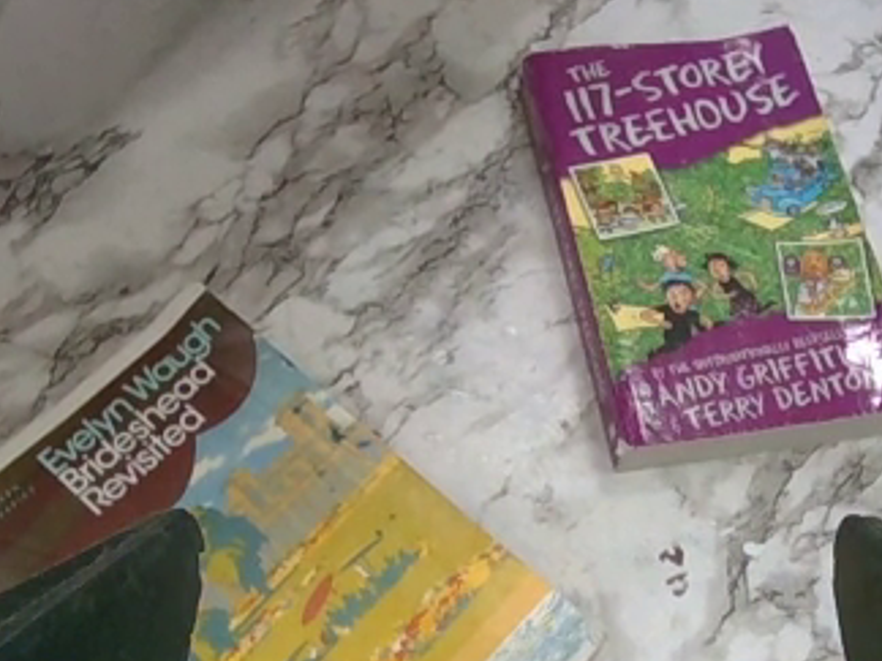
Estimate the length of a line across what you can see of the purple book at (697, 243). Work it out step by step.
Physical size ≈ 13.3 cm
Endpoints: (567, 276), (855, 205)
Apparent size = sqrt((855 - 567)^2 + (276 - 205)^2) = 297 px
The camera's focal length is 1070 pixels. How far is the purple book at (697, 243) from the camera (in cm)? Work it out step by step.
Depth = focal length * physical size / apparent size = 1070 * 13.3 / 297 = 47.9 cm
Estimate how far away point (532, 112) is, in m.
0.483
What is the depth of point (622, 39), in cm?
53.3
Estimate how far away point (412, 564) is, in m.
0.369
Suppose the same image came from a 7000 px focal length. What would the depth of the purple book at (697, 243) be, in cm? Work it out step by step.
Depth = focal length * physical size / apparent size = 7000 * 13.3 / 297 = 313.5 cm
